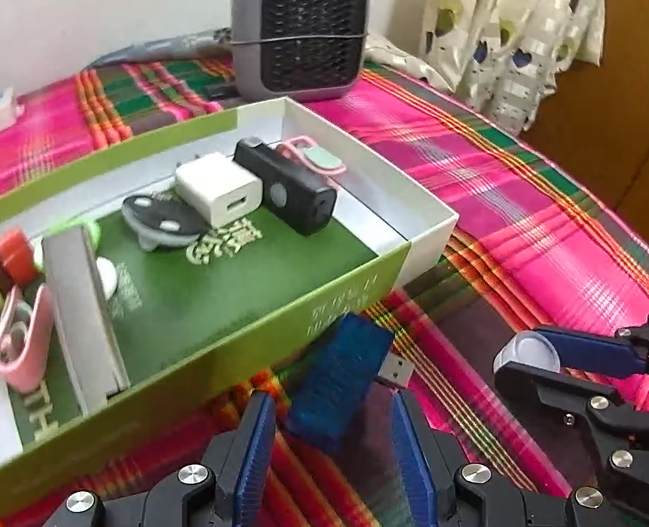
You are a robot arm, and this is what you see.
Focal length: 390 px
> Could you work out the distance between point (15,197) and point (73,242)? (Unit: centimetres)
8.1
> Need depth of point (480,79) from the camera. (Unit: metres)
0.601
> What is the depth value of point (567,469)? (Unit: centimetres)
12.5
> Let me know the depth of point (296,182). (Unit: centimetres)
18.4
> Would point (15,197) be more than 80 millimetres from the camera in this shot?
yes
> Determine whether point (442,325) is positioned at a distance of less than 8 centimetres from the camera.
no
